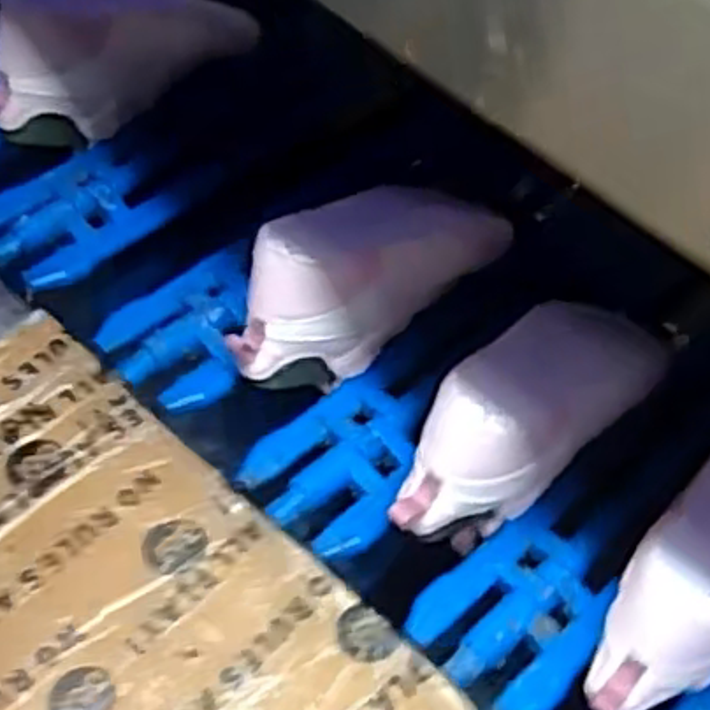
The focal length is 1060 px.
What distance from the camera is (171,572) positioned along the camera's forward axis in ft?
1.816

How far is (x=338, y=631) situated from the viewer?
1.758ft

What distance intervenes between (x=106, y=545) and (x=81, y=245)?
0.841 ft

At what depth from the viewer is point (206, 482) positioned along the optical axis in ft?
1.929

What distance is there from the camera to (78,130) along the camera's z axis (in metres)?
0.787

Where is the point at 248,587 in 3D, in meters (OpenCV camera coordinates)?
(-0.055, 0.122, 0.548)

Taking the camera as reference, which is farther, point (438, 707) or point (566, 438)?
point (566, 438)

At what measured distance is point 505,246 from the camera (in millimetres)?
738

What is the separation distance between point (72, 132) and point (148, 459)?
302 mm

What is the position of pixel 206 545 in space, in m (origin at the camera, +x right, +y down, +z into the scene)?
(-0.079, 0.102, 0.562)

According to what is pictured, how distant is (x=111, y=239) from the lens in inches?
29.32

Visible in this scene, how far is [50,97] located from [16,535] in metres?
0.343

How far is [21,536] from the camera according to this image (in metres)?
0.565

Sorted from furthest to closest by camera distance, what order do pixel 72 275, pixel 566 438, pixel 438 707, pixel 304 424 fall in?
pixel 72 275
pixel 304 424
pixel 566 438
pixel 438 707

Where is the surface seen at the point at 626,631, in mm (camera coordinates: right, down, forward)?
(137, 140, 519)

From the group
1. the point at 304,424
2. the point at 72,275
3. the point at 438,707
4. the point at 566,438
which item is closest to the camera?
the point at 438,707

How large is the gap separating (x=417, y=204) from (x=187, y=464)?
0.239 meters

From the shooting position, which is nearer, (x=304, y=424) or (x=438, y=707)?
(x=438, y=707)

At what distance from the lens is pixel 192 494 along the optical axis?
0.582 m

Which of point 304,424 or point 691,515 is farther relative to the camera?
point 304,424

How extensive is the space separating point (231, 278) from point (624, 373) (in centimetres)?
26.4

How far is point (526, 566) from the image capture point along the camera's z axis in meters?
0.608

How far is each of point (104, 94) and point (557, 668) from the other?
504 millimetres
